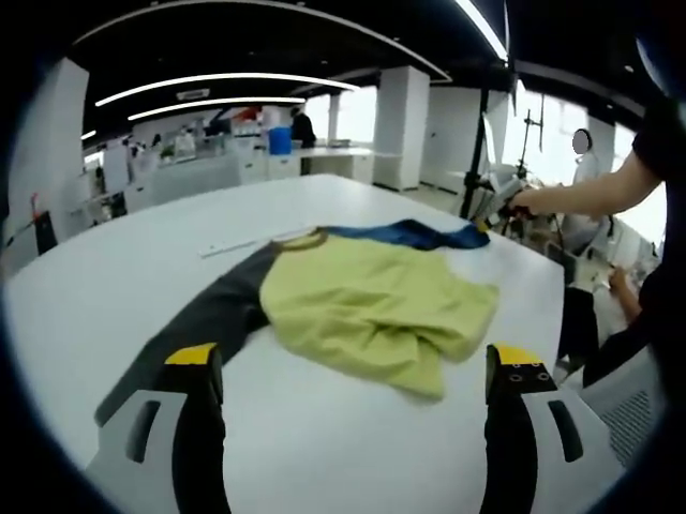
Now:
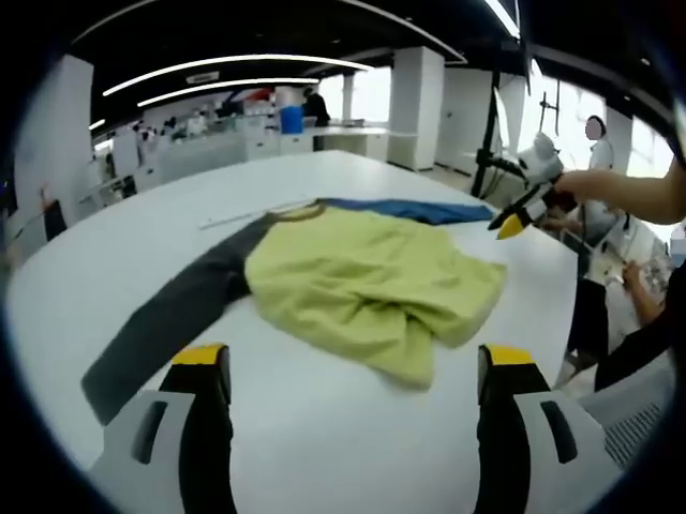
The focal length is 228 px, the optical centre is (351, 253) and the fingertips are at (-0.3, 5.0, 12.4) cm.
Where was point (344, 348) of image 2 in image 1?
[366, 371]
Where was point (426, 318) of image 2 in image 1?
[434, 339]
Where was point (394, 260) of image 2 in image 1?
[399, 288]
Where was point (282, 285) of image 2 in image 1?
[302, 315]
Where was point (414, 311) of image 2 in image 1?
[423, 333]
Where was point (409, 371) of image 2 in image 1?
[424, 386]
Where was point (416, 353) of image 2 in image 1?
[428, 370]
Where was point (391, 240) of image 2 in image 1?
[393, 268]
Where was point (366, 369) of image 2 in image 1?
[387, 389]
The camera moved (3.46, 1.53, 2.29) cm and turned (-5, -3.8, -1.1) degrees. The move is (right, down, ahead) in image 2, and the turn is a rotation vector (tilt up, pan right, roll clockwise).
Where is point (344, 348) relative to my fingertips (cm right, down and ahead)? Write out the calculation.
In image 1: (366, 371)
Lens distortion: small
Without the rotation = (366, 371) rotated by (5, 3.8, 1.1) degrees = (378, 348)
Disparity in x = 378 − 344 = 34 px
Pixels from centre = 378 − 351 = 27 px
Depth = (focal length × move right − pixels from centre × move ahead) / disparity = (228 × 3.46 − 27 × 2.29) / 34 = (788.88 − 61.83) / 34 = 727.05 / 34 = 21.4 cm
Right of the camera ≈ -0.7 cm
Down from the camera ≈ 9.6 cm
From the fingertips = (right, down, depth) − fingertips = (-0.7, 9.6, 21.4) − (-0.3, 5.0, 12.4) = (-0.4, 4.6, 9.0) cm
Is that point where the fingertips would close? no
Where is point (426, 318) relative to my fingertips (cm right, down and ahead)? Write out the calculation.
In image 1: (434, 339)
Lens distortion: too large to triangulate
Estimated depth ≈ 22.4 cm
Right of the camera ≈ 7.8 cm
Down from the camera ≈ 6.9 cm
From the fingertips = (right, down, depth) − fingertips = (7.8, 6.9, 22.4) − (-0.3, 5.0, 12.4) = (8.1, 1.9, 10.0) cm
Is that point where the fingertips would close? no
